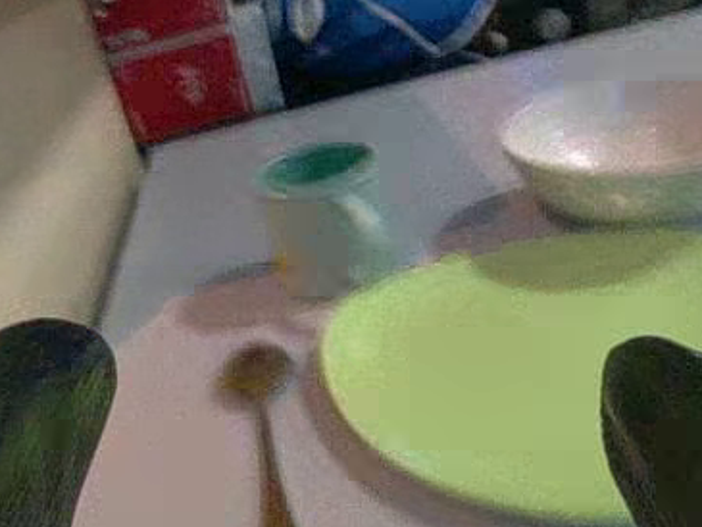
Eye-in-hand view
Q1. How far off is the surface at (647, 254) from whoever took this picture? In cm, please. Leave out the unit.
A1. 45.0

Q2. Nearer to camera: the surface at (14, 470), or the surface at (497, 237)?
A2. surface at (14, 470)

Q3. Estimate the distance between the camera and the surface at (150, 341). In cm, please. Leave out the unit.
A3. 49.1

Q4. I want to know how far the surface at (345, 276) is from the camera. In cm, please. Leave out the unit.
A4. 46.8

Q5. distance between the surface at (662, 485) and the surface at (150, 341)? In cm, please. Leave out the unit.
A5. 43.5

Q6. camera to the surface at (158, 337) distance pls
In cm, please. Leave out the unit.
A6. 49.4

